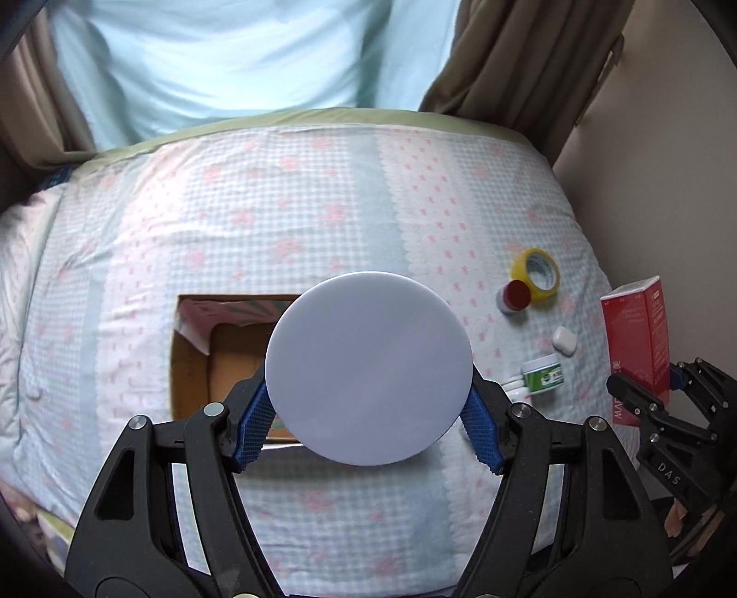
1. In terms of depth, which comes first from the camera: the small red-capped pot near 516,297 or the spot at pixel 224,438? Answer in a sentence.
Of the small red-capped pot near 516,297 and the spot at pixel 224,438, the one in front from the camera's view is the spot at pixel 224,438.
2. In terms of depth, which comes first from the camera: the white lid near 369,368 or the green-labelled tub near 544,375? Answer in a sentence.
Of the white lid near 369,368 and the green-labelled tub near 544,375, the one in front from the camera's view is the white lid.
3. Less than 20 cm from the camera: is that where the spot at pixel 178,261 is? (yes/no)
no
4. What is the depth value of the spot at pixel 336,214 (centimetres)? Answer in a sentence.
From the viewpoint of this photo, the spot at pixel 336,214 is 50.1 cm away.
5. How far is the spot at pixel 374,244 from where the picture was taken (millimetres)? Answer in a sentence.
The distance from the camera to the spot at pixel 374,244 is 484 mm.
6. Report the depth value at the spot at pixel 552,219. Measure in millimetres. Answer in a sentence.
Seen from the camera, the spot at pixel 552,219 lies at a depth of 574 mm.
